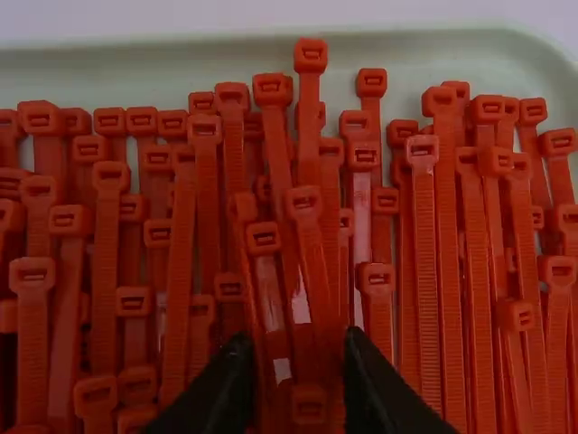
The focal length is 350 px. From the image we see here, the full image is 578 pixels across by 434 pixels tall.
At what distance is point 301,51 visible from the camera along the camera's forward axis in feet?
0.334

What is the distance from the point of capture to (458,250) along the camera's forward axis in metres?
0.104

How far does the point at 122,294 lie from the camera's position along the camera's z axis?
0.307 feet

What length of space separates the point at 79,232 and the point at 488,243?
0.381 ft

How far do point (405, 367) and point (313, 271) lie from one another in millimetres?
39

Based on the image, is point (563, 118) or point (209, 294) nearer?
point (209, 294)

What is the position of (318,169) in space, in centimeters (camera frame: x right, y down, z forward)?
(0.6, -1.5, 10.1)

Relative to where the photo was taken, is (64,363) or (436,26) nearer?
(64,363)

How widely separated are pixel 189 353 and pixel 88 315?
29mm

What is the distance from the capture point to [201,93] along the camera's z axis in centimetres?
10.7

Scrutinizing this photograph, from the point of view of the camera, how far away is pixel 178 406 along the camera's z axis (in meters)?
0.058

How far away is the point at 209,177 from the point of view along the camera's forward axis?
0.099 metres

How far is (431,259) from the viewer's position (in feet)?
0.335

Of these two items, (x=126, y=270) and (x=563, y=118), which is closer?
(x=126, y=270)

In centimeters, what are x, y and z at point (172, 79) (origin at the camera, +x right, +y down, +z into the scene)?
(-3.9, -4.4, 10.9)

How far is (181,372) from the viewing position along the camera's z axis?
9.1 centimetres

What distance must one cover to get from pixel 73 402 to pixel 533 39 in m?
0.171
